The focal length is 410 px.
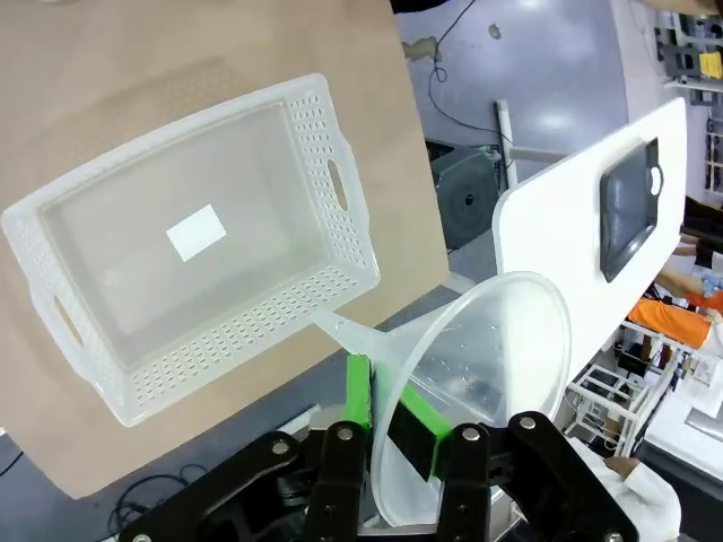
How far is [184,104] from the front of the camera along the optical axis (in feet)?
1.087

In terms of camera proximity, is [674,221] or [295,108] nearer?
[295,108]

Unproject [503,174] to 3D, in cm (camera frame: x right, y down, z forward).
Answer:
(64.8, -48.1, 179.1)

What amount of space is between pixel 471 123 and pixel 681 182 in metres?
0.938

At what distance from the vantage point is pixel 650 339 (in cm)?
327.8

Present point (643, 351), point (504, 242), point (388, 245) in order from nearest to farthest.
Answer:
point (388, 245) → point (504, 242) → point (643, 351)

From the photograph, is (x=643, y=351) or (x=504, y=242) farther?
(x=643, y=351)

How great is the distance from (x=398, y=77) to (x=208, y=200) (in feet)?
0.860

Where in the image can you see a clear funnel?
[486,385]

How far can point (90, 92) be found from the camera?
0.279m

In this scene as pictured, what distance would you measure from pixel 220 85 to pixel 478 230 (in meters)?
1.049

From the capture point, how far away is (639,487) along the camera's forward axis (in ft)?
4.161

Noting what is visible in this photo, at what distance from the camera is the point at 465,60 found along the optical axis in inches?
62.42

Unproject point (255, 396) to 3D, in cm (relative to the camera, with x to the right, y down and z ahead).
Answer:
(-12.8, 14.1, 46.3)

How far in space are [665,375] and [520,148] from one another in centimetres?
269.8

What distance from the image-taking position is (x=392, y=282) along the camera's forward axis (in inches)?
20.80

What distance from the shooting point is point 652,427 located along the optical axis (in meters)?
3.820

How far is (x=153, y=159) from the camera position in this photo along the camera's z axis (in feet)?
1.086
